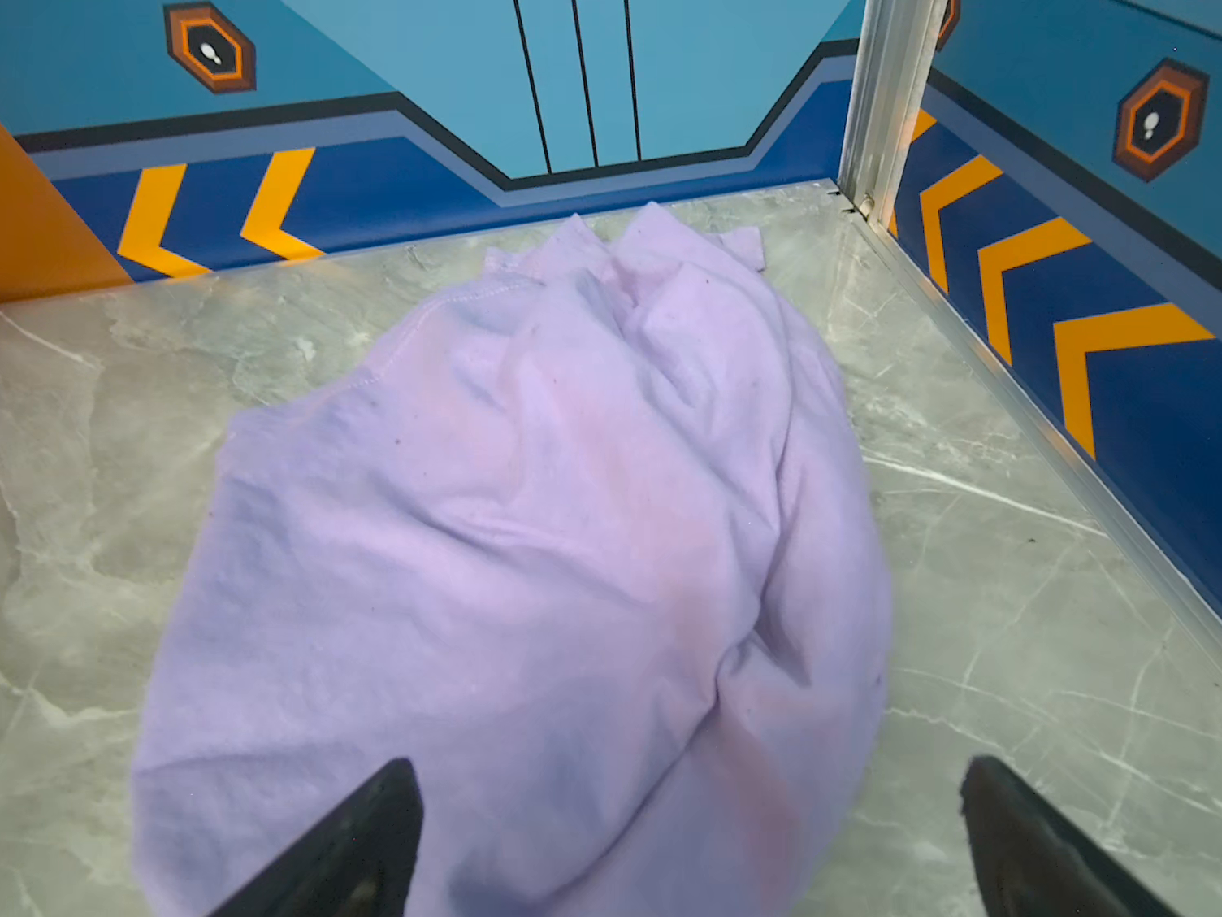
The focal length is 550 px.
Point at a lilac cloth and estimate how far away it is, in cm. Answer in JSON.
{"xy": [539, 571], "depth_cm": 22.2}
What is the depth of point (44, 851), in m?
0.18
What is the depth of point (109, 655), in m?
0.23
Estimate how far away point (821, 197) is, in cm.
43.5
